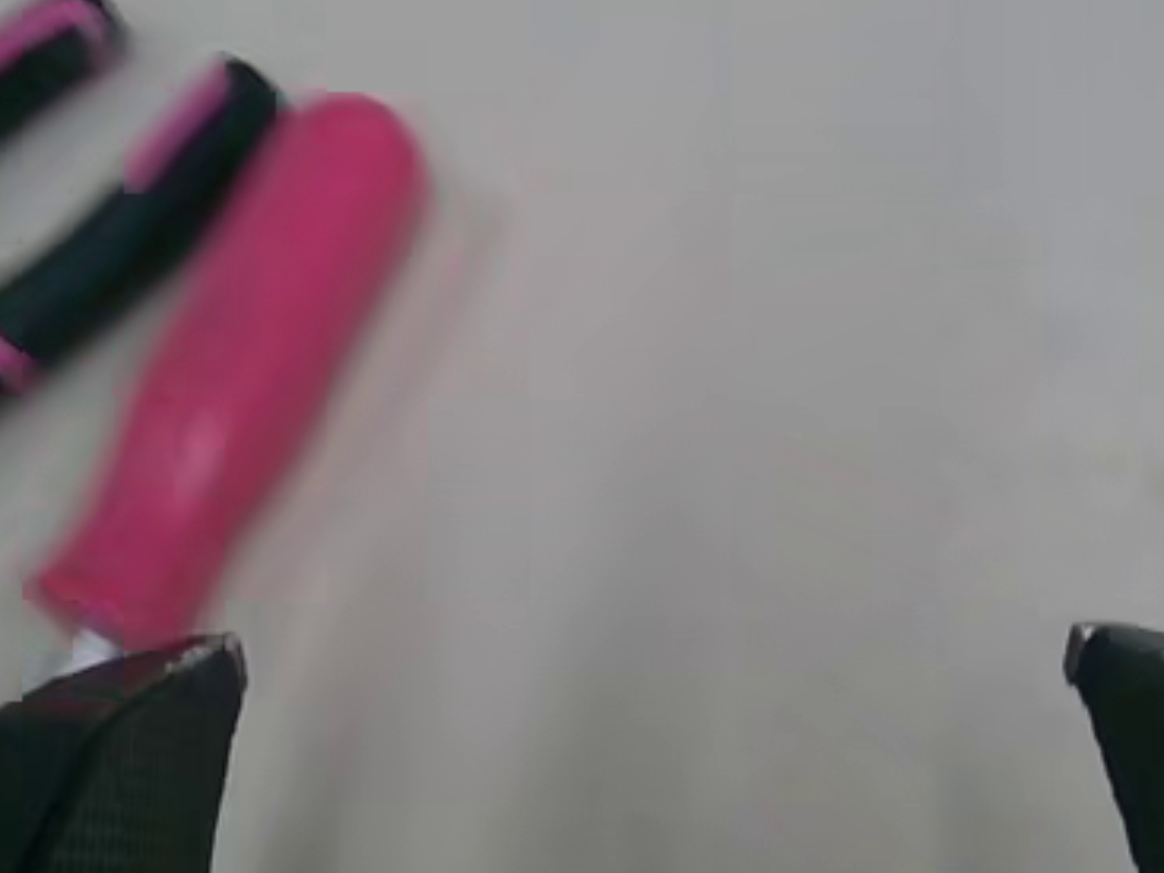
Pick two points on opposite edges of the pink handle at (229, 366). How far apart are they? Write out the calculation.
Real size ≈ 2.1 cm
Edges: (166, 333), (318, 412)
Size in pixels = √((318 − 166)² + (412 − 333)²) = 171 px
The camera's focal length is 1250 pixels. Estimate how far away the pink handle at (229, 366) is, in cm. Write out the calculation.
Distance = focal length × real size / size in pixels = 1250 × 2.1 / 171 = 15.4 cm
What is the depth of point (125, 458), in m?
0.15
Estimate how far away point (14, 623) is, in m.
0.16
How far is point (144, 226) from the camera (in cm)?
17.6
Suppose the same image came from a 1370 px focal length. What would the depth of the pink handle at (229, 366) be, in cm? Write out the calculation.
Distance = focal length × real size / size in pixels = 1370 × 2.1 / 171 = 16.8 cm
